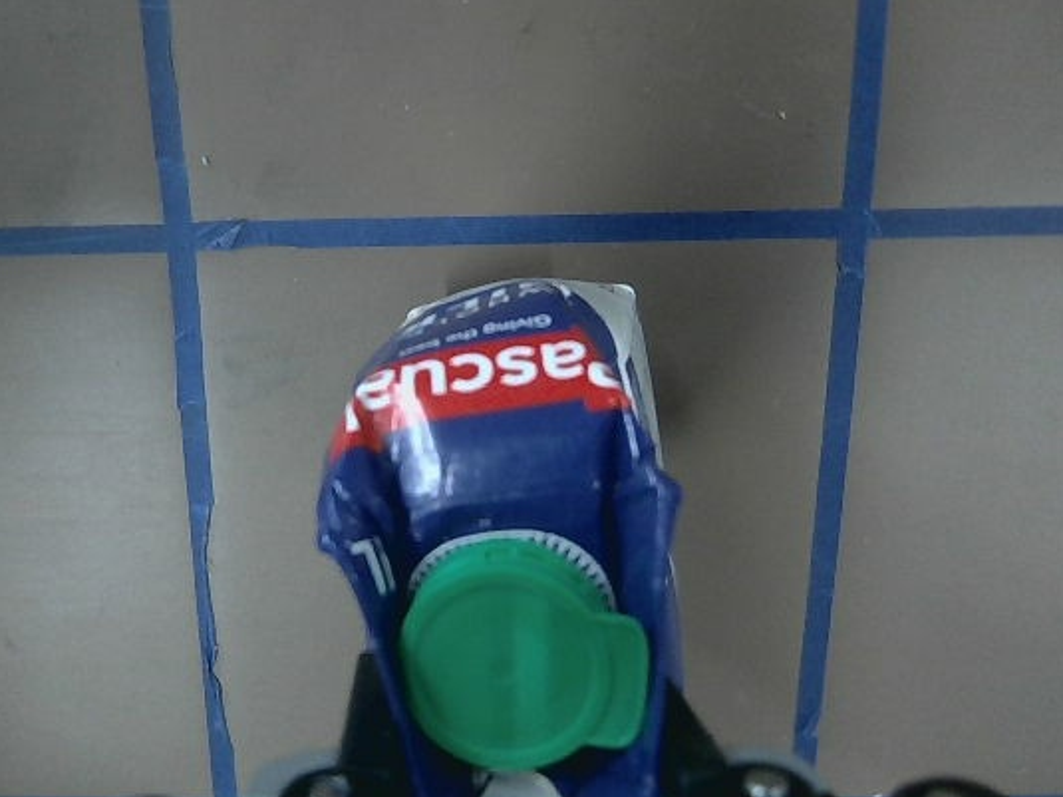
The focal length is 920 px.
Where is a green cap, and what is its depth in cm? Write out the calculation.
Position in the image: (523, 670)
Edges: (402, 654), (648, 654)
Apparent size = 648 − 402 = 246 px
Real size ≈ 3.4 cm
Depth = focal length × real size / apparent size = 920 × 3.4 / 246 = 12.7 cm
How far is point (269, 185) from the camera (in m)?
0.324
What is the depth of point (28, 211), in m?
0.329
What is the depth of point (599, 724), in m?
0.124
